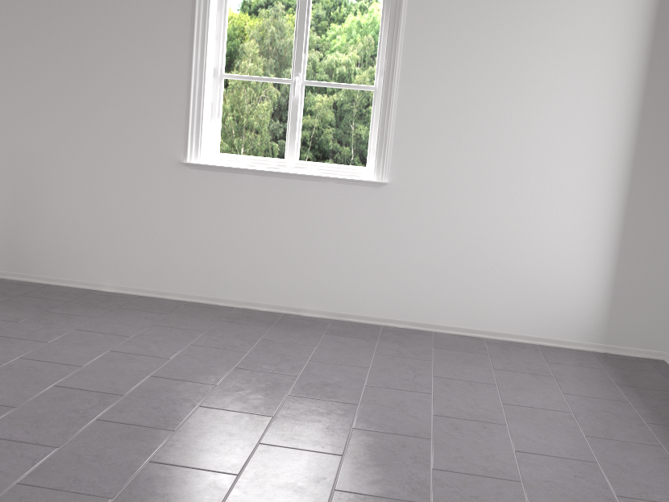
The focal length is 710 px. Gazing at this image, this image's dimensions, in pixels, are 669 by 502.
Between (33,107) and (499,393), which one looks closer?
(499,393)

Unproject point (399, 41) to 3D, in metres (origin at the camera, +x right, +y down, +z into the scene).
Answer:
(0.37, -1.18, 4.05)

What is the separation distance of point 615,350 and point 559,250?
67 cm

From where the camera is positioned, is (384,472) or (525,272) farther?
(525,272)

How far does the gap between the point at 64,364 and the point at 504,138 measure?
259 centimetres

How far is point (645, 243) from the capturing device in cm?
403

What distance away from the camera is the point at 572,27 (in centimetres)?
392

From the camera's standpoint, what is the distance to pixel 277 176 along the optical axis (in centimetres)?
426

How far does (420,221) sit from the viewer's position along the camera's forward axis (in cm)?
419

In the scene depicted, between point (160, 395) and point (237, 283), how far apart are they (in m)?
1.57

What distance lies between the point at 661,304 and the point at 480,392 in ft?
4.83

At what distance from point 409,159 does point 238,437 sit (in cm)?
215

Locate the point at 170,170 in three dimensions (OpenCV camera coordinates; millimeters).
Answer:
(-998, -490, 4352)

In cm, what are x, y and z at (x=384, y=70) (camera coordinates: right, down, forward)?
(29, -104, 413)

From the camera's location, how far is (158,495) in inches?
82.5

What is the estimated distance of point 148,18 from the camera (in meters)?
4.24

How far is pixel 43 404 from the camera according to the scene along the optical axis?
8.78 ft

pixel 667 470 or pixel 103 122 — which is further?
pixel 103 122

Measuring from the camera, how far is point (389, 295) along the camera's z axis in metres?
4.27

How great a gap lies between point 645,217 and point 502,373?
1.28 metres

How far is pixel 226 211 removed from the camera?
4339 millimetres

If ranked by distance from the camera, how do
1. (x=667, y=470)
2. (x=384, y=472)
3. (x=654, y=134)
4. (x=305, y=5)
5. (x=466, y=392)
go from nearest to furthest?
(x=384, y=472), (x=667, y=470), (x=466, y=392), (x=654, y=134), (x=305, y=5)

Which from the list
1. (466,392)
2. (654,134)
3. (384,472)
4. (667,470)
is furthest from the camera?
(654,134)
